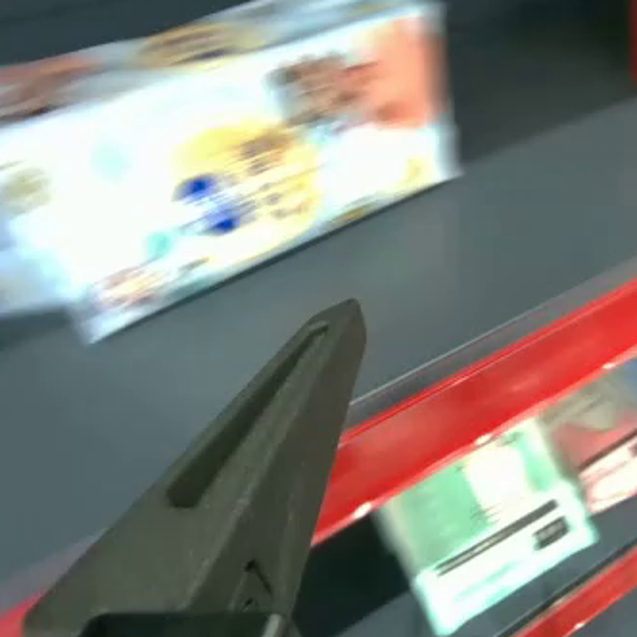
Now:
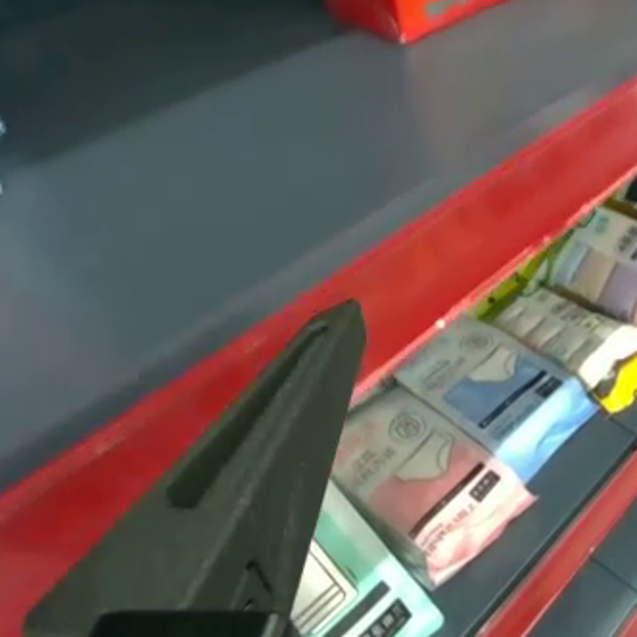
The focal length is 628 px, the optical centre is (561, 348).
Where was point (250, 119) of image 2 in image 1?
[589, 155]
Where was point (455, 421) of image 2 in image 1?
[622, 390]
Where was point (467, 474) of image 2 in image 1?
[627, 434]
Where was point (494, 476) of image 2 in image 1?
out of view
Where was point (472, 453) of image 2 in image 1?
[635, 419]
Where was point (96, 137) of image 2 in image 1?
[493, 152]
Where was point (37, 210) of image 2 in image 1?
[470, 197]
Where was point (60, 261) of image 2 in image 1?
[494, 232]
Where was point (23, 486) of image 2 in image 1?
[503, 351]
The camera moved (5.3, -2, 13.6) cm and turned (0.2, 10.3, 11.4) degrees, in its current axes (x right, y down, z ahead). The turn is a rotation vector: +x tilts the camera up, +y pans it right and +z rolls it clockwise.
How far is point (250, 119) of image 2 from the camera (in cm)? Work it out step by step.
In image 1: (589, 155)
Lens distortion: small
Without the rotation = (589, 155) rotated by (-0.2, -10.3, -11.4) degrees = (437, 164)
Disparity in x = 437 - 250 = 187 px
Pixels from centre = 437 - 561 = -124 px
Depth = (focal length * move right - pixels from centre * move ahead) / disparity = (628 * 5.3 - (-124) * 13.6) / 187 = (3328.4 - (-1686.4)) / 187 = 5014.8 / 187 = 26.8 cm
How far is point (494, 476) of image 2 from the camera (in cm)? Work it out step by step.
In image 1: out of view, so can't triangulate
Estimated depth ≈ 57.5 cm
